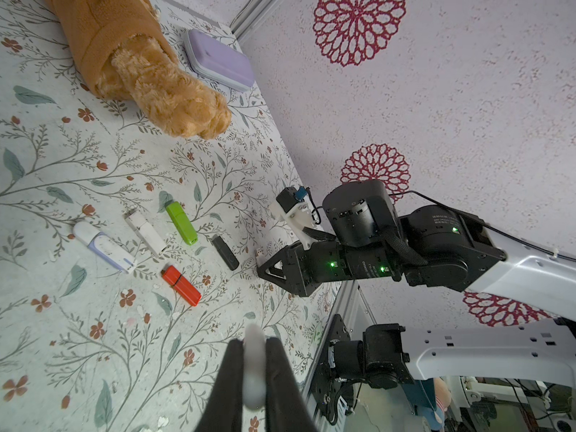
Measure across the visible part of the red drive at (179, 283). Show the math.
True span: about 5.7 cm
Edges: (165, 270), (198, 301)
Span in pixels = sqrt((198 - 165)^2 + (301 - 270)^2) = 45 px
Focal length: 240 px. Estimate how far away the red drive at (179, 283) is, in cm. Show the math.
Distance from the camera = focal length * true span / span in pixels = 240 * 5.7 / 45 = 30.4 cm
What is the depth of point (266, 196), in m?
0.534
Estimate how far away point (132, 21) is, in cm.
24.7
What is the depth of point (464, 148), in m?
0.573
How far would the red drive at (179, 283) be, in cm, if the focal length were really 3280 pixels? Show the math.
Distance from the camera = focal length * true span / span in pixels = 3280 * 5.7 / 45 = 415.5 cm
